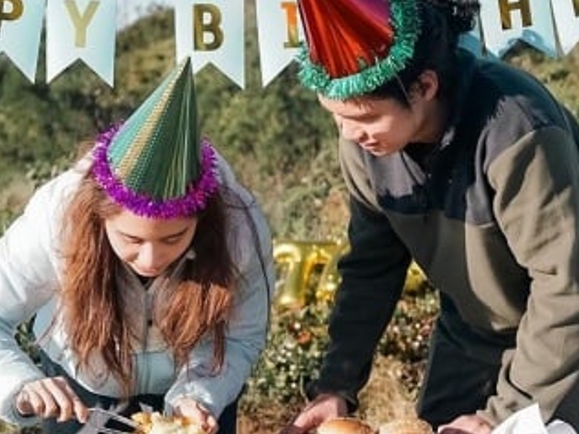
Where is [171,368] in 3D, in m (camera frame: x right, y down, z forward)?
(-0.26, 0.34, 2.87)

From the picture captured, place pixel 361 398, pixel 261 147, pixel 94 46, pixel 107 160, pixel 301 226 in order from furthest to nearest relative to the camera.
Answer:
pixel 261 147 > pixel 301 226 > pixel 361 398 > pixel 94 46 > pixel 107 160

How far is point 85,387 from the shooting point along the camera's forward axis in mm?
2907

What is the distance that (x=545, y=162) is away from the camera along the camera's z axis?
257cm

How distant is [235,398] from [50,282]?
475 millimetres

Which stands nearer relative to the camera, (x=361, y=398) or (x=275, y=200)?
(x=361, y=398)

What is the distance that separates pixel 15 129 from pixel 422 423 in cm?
785

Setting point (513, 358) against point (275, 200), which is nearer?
point (513, 358)

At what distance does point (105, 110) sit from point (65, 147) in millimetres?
412

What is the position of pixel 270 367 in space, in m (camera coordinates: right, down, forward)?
(-0.08, 0.64, 5.55)

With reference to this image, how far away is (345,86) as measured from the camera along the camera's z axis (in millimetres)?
2504

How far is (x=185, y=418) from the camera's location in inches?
97.4

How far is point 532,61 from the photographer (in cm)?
907

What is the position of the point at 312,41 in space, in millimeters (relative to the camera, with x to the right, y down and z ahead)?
(44, -336, 2499)

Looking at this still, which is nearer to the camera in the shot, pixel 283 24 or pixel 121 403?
pixel 121 403

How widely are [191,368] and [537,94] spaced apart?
0.93 metres

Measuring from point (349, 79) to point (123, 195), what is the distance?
489mm

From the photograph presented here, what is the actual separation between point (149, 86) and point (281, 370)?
5038 mm

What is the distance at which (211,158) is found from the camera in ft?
8.85

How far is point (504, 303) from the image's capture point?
285 centimetres

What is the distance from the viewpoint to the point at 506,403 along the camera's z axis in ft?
8.77

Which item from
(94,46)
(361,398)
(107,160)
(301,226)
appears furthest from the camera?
(301,226)

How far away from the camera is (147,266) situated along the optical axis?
8.52ft
